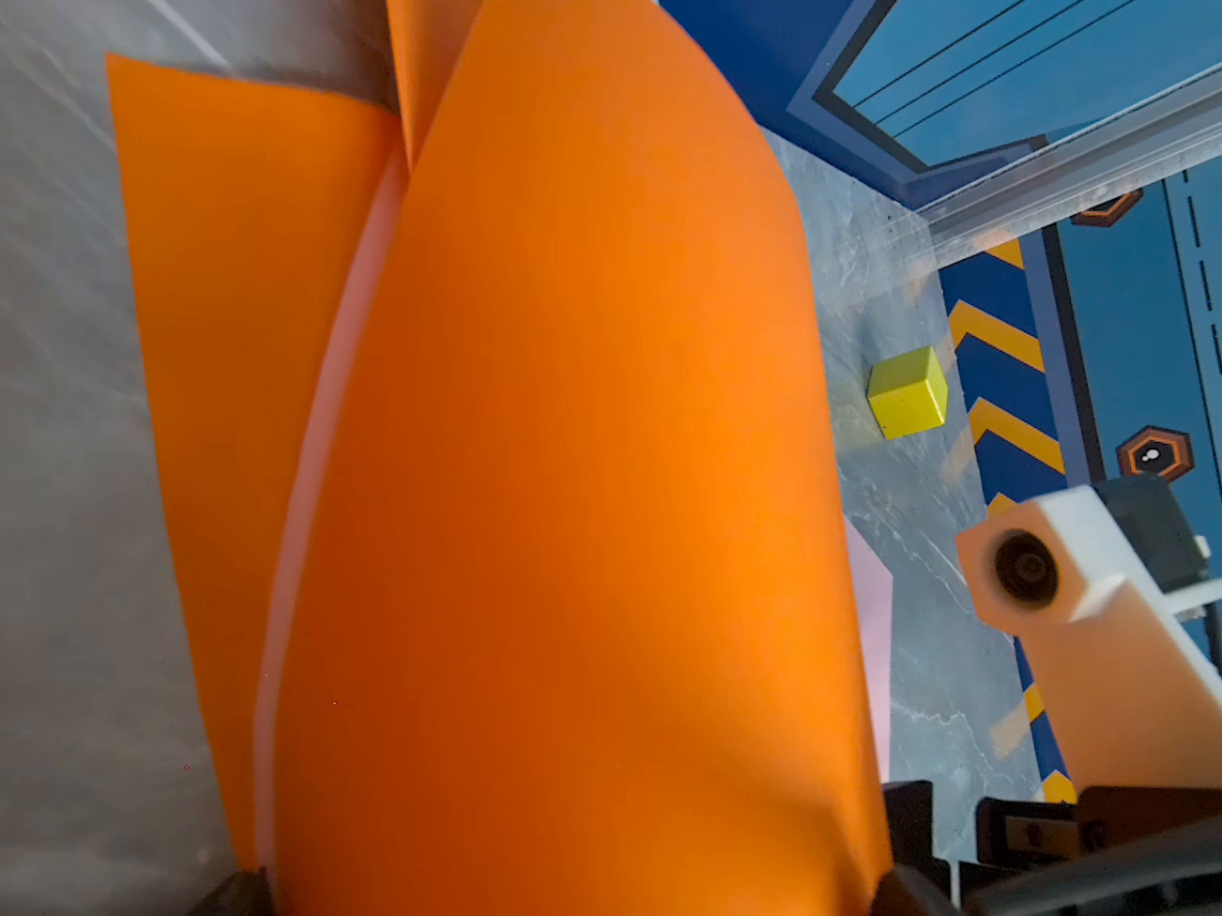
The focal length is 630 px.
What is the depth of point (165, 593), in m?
0.094
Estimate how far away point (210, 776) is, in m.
0.095
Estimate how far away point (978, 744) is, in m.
0.408
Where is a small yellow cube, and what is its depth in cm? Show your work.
Pixel: (906, 391)
Edges: (896, 356), (920, 431)
Apparent size = sqrt((920 - 896)^2 + (431 - 356)^2) = 79 px
Physical size: about 4.0 cm
Depth = focal length * physical size / apparent size = 630 * 4.0 / 79 = 31.9 cm
